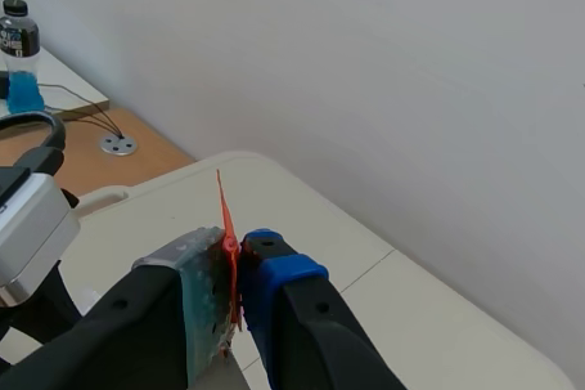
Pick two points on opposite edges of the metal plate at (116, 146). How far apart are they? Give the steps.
Physical size ≈ 7.4 cm
Edge pixels: (99, 143), (136, 147)
Apparent size = √((136 − 99)² + (147 − 143)²) = 37 px
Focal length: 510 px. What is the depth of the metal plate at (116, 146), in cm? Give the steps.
Distance from the camera = focal length × physical size ÷ apparent size = 510 × 7.4 ÷ 37 = 102.0 cm
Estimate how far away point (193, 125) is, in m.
1.013
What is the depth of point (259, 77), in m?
0.849
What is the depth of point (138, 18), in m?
0.987
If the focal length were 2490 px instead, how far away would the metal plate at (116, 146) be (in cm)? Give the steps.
Distance from the camera = focal length × physical size ÷ apparent size = 2490 × 7.4 ÷ 37 = 498.0 cm
